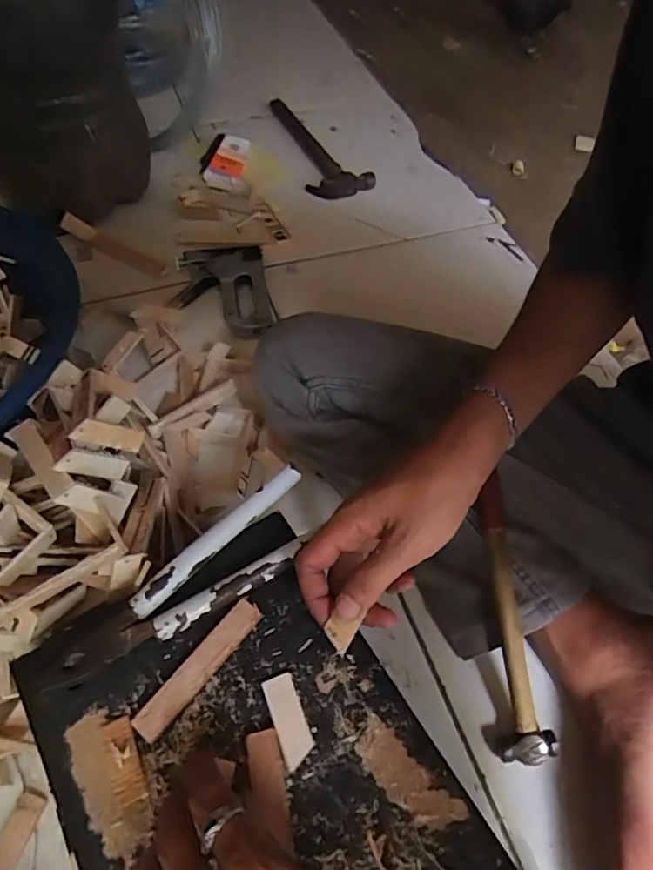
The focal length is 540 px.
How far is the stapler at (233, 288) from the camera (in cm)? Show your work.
Edge pixels: (173, 301), (272, 301)
Actual size across the line of sight ≈ 12.9 cm
Apparent size = 272 − 173 = 99 px
Distance = focal length × actual size ÷ apparent size = 540 × 12.9 ÷ 99 = 70.4 cm
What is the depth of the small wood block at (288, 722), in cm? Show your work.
Edge pixels: (276, 676), (302, 763)
Actual size across the line of sight ≈ 5.7 cm
Apparent size = √((302 − 276)² + (763 − 676)²) = 91 px
Distance = focal length × actual size ÷ apparent size = 540 × 5.7 ÷ 91 = 33.8 cm
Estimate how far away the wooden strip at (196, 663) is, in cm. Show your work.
Edge pixels: (256, 605), (139, 735)
Actual size across the line of sight ≈ 11.3 cm
Apparent size = √((256 − 139)² + (735 − 605)²) = 175 px
Distance = focal length × actual size ÷ apparent size = 540 × 11.3 ÷ 175 = 34.9 cm
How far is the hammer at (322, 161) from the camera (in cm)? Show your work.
Edge pixels: (269, 104), (374, 188)
Actual size across the line of sight ≈ 22.8 cm
Apparent size = √((374 − 269)² + (188 − 104)²) = 134 px
Distance = focal length × actual size ÷ apparent size = 540 × 22.8 ÷ 134 = 91.9 cm
